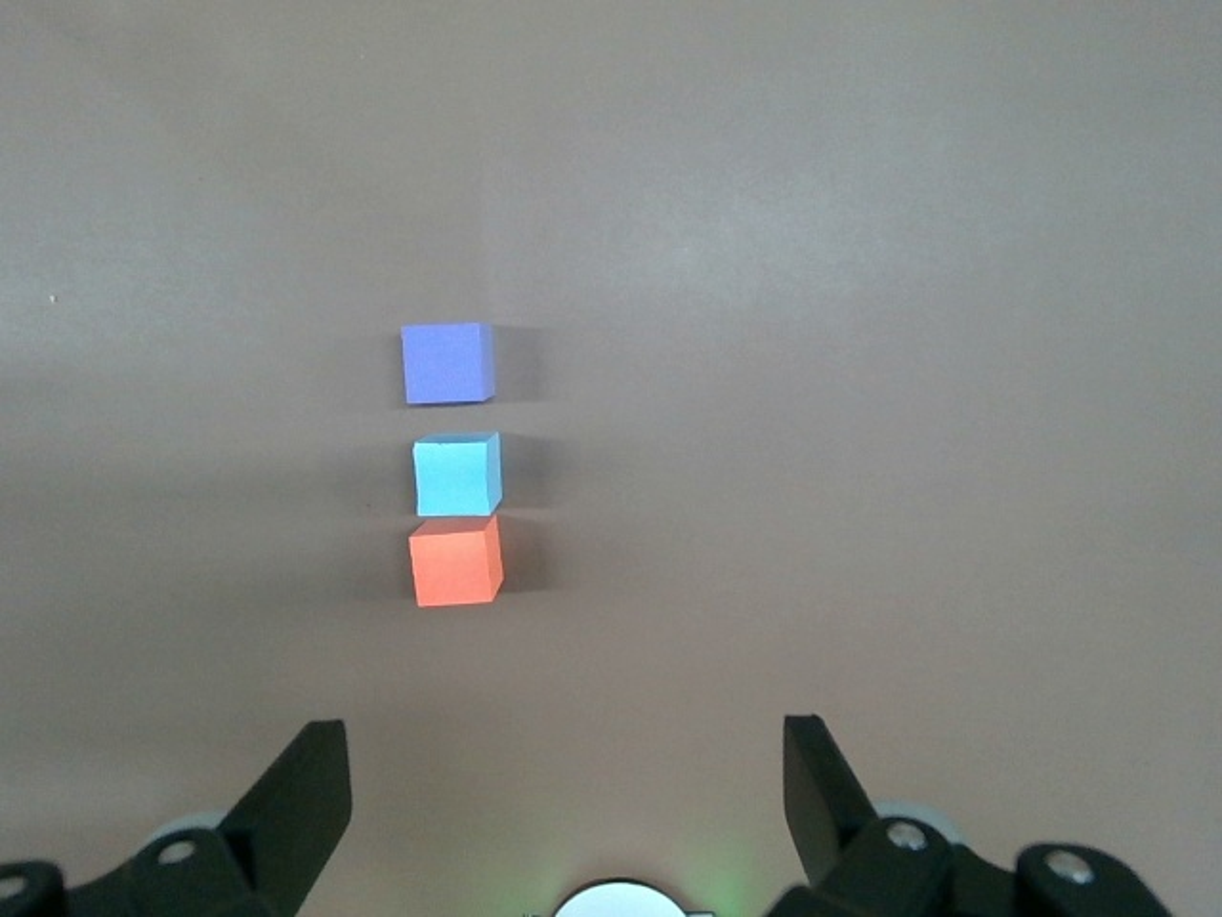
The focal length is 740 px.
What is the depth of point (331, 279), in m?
0.619
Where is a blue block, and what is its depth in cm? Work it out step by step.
Pixel: (447, 358)
Opposite edges: (406, 365), (494, 361)
Span in pixels = sqrt((494 - 406)**2 + (365 - 361)**2) = 88 px
Real span ~ 6.8 cm
Depth = focal length * real span / span in pixels = 740 * 6.8 / 88 = 57.2 cm
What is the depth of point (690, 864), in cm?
70.9
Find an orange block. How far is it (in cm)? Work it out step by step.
Pixel: (455, 553)
Opposite edges: (452, 519), (459, 604)
Span in pixels = sqrt((459 - 452)**2 + (604 - 519)**2) = 85 px
Real span ~ 7.1 cm
Depth = focal length * real span / span in pixels = 740 * 7.1 / 85 = 61.8 cm
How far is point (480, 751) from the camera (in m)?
0.693
